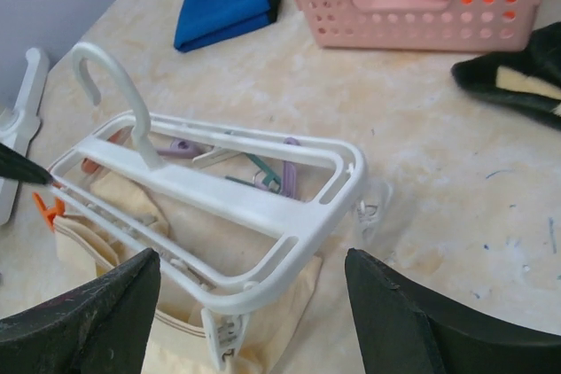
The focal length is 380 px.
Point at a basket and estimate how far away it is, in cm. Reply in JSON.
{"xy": [465, 19], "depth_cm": 30.3}
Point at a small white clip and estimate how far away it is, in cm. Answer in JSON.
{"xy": [225, 337], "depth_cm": 22.3}
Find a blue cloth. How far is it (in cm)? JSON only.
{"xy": [225, 11], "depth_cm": 47.9}
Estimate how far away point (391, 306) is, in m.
0.098
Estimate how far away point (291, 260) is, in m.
0.197
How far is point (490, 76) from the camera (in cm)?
30.4
